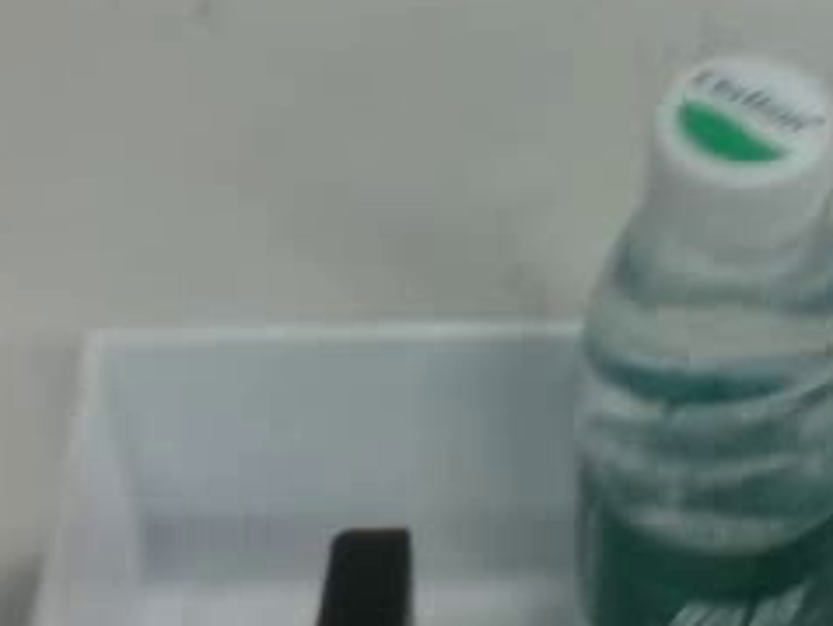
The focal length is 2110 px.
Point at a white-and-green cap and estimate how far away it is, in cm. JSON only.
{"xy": [747, 127], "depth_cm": 36.4}
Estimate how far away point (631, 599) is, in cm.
44.3
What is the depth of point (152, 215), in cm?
60.7
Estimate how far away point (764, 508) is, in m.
0.41
